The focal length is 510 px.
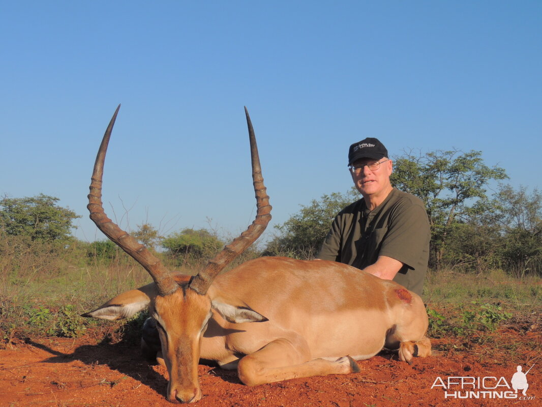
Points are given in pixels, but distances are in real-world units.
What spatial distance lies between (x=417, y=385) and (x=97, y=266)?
7.26 m

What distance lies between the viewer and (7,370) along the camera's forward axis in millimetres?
4602

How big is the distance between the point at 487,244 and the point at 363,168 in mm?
15617

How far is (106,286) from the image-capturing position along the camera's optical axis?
798cm

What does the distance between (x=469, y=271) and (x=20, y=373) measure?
15106mm

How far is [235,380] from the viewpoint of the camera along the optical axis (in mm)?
4246

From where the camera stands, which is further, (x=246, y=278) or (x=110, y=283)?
(x=110, y=283)

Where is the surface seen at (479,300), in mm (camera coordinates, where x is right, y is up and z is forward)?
(3234, -1501, 7934)

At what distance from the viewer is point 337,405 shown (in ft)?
12.1

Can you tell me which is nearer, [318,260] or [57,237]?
[318,260]

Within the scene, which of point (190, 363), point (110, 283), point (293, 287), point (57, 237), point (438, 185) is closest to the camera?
point (190, 363)

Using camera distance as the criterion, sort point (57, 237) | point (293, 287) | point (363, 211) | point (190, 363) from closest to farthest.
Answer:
point (190, 363)
point (293, 287)
point (363, 211)
point (57, 237)

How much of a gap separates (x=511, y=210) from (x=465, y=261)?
437 cm

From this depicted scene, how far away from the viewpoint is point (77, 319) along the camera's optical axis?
6078 mm

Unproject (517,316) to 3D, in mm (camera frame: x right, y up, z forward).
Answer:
(3292, -1502, 6828)

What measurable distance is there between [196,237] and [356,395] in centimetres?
1636

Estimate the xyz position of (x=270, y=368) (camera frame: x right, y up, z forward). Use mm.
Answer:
(-6, -1321, 4113)

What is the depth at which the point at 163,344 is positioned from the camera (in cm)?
396

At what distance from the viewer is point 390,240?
5.70 m

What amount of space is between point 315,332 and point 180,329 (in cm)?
143

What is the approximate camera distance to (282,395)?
151 inches

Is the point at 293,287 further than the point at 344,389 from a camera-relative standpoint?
Yes

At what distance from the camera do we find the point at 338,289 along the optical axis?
5.08 metres
